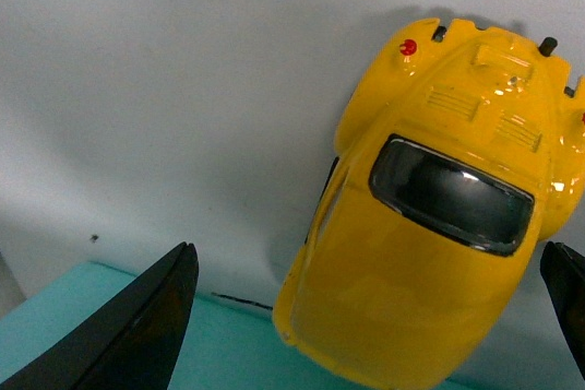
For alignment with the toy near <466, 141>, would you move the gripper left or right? Right for the toy near <466, 141>.
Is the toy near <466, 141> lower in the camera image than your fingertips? No.
